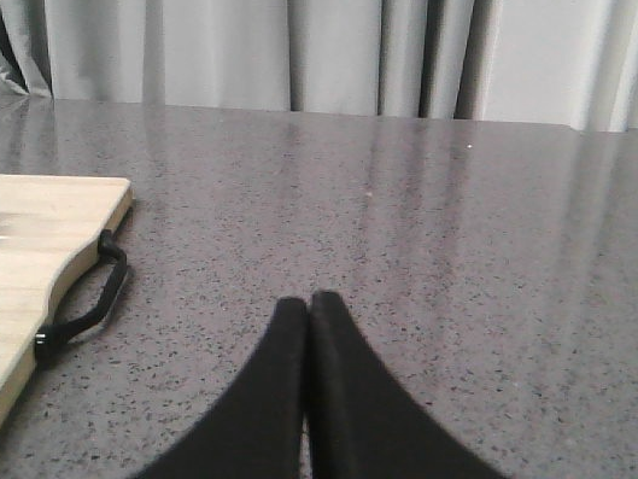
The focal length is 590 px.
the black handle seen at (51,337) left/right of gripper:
left
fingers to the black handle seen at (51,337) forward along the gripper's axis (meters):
0.122
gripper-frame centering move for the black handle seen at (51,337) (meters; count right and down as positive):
-0.114, 0.086
